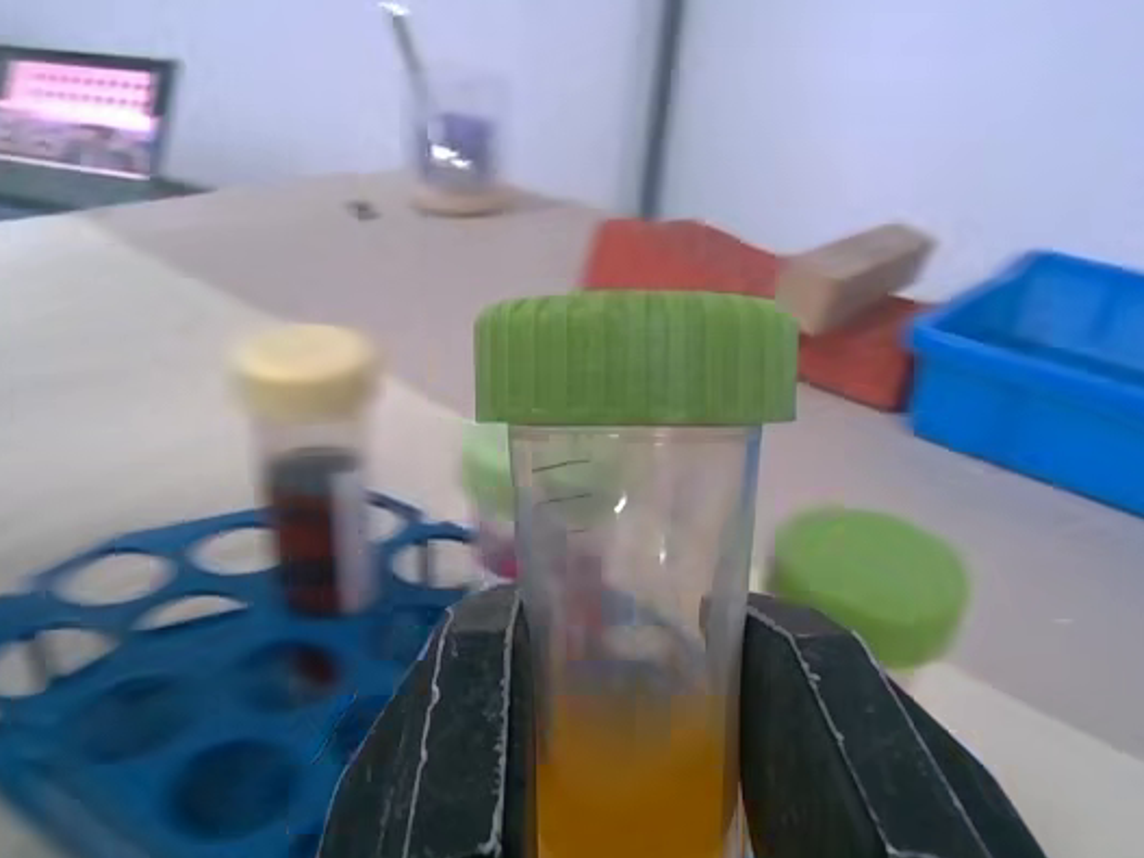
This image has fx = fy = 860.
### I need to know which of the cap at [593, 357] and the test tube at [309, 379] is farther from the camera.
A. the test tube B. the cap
A

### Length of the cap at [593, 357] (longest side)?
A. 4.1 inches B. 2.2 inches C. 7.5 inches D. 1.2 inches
D

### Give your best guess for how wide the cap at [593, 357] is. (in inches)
0.5 inches.

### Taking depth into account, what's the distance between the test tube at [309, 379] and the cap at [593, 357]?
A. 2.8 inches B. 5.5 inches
B

